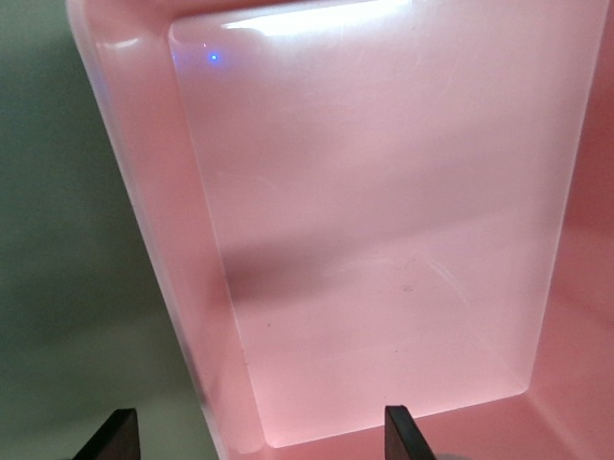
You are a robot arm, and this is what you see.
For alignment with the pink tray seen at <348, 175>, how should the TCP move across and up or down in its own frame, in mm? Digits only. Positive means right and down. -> [44, -98]
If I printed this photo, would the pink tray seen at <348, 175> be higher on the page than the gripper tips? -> yes
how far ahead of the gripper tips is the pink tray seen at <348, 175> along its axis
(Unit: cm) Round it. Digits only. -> 8
